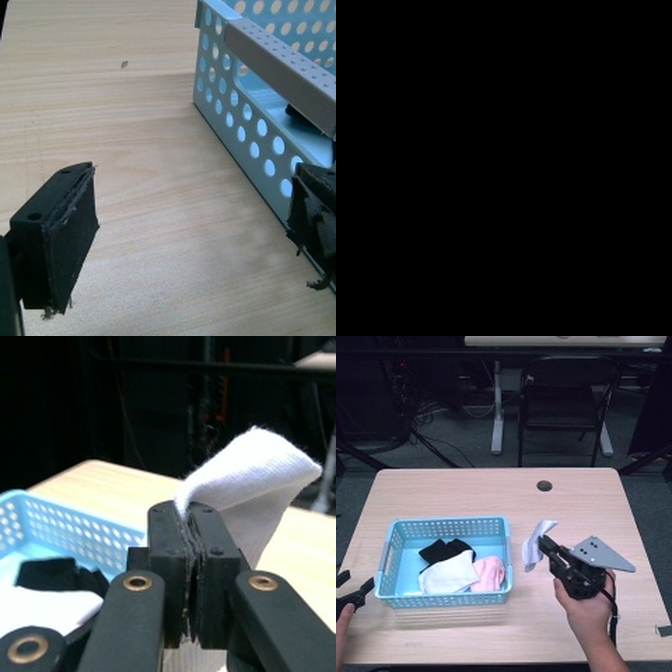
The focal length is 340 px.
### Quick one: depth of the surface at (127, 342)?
1.54 m.

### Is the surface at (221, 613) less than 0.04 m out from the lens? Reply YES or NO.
NO.

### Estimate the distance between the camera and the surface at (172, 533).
0.09 m.

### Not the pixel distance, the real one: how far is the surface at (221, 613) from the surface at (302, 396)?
1.94 m.

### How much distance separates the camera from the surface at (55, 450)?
1.54 m.

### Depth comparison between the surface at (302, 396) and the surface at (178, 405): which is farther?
The surface at (302, 396).

